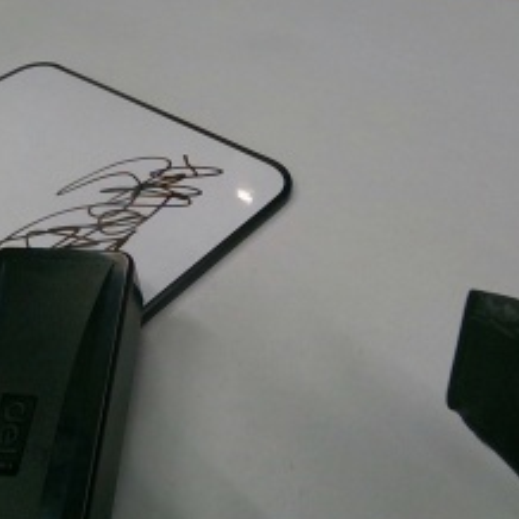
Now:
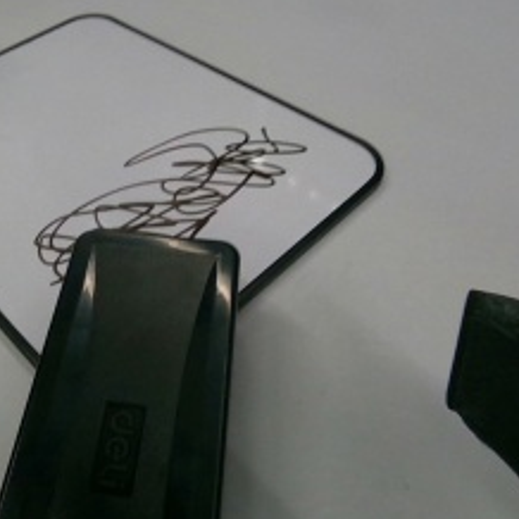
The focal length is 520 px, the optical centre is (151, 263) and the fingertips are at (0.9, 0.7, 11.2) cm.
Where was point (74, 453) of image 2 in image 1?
out of view
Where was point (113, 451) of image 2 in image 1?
[4, 436]
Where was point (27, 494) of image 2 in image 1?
out of view
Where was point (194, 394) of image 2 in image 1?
[80, 383]
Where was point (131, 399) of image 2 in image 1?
[24, 391]
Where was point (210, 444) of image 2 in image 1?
[91, 426]
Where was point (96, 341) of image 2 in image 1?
out of view
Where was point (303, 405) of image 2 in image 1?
[204, 399]
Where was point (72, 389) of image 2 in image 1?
out of view
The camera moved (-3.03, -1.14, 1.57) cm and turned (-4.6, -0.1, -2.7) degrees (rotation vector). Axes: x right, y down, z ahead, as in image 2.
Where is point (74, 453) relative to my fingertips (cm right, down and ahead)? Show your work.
In image 1: out of view, so can't triangulate
Depth by eye ≈ 11.9 cm
Right of the camera = (x - centre x) × depth / focal length = (74 - 151) × 11.9 / 520 = -1.8 cm
Down from the camera = (y - centre y) × depth / focal length = (453 - 263) × 11.9 / 520 = 4.3 cm
From the fingertips = (right, down, depth) - fingertips = (-1.8, 4.3, 11.9) - (0.9, 0.7, 11.2) = (-2.7, 3.6, 0.7) cm
Between the fingers? no
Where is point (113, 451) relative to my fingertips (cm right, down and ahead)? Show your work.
In image 1: (4, 436)
Lens distortion: small
Corrected for the turn = (4, 436) rotated by (4.6, 0.1, 2.7) degrees = (1, 384)
Parallax in x = 1 - 113 = -112 px
Pixels from centre = 1 - 151 = -150 px
Depth = (focal length × move right - pixels from centre × move ahead) / parallax = (520 × (-3.03) - (-150) × 1.57) / (-112) = (-1575.6 - (-235.5)) / (-112) = -1340.1 / (-112) = 12.0 cm
Right of the camera = (x - centre x) × depth / focal length = (113 - 151) × 12.0 / 520 = -0.9 cm
Down from the camera = (y - centre y) × depth / focal length = (451 - 263) × 12.0 / 520 = 4.3 cm
From the fingertips = (right, down, depth) - fingertips = (-0.9, 4.3, 12.0) - (0.9, 0.7, 11.2) = (-1.8, 3.6, 0.8) cm
Between the fingers? no
